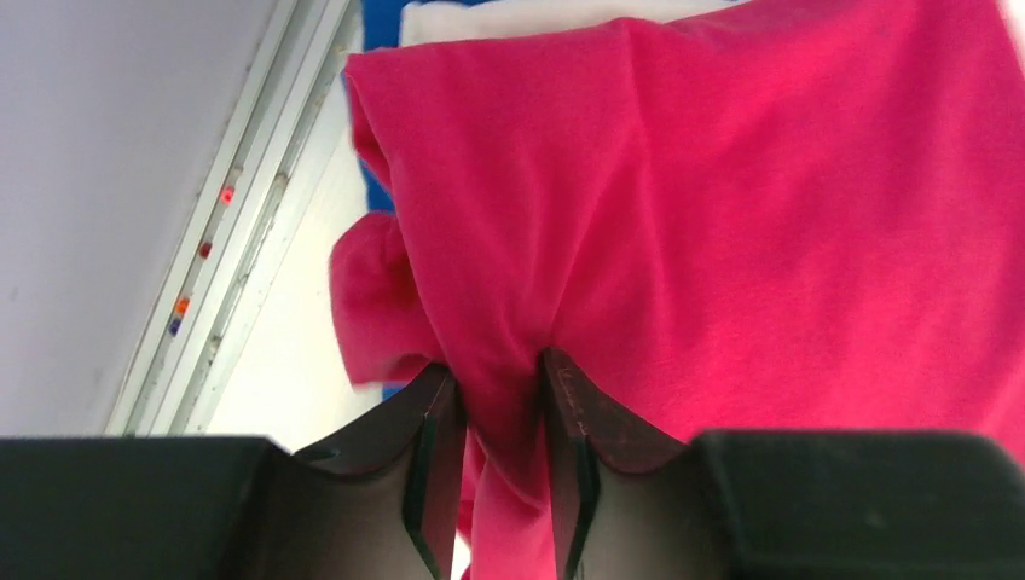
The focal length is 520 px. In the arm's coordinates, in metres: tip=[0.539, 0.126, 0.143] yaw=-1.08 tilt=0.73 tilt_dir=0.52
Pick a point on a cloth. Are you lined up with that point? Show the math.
Cloth: pixel (710, 199)
Spot straight below the gripper: (501, 355)
Gap right in the picture ≈ 0.067 m
Gap up in the picture ≈ 0.044 m
Picture right, in the arm's axes = (cos(yaw), sin(yaw)) = (cos(-1.08), sin(-1.08)) = (0.471, -0.882)
Picture up, in the arm's axes = (-sin(yaw), cos(yaw)) = (0.882, 0.471)
Move = gap right × picture right + gap up × picture up = 0.067 × (0.471, -0.882) + 0.044 × (0.882, 0.471) = (0.070, -0.038) m
New position = tip + move = (0.539, 0.126) + (0.070, -0.038) = (0.609, 0.088) m
Distance to move = √(0.070² + (-0.038)²) = 0.080 m
Lined up (within 0.02 m)? 0.080 ≥ 0.02, so no
